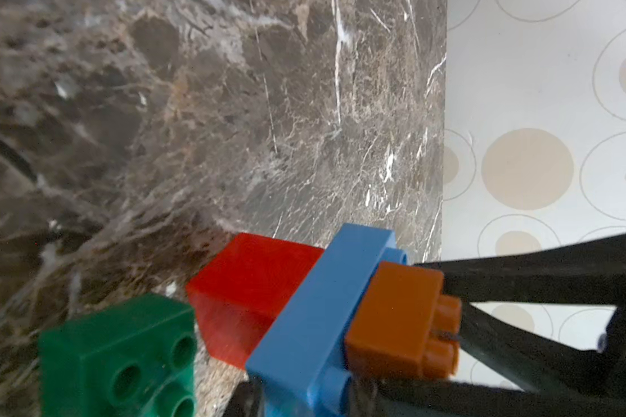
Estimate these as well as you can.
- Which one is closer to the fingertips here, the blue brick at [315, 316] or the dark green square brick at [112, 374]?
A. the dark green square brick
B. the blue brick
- B
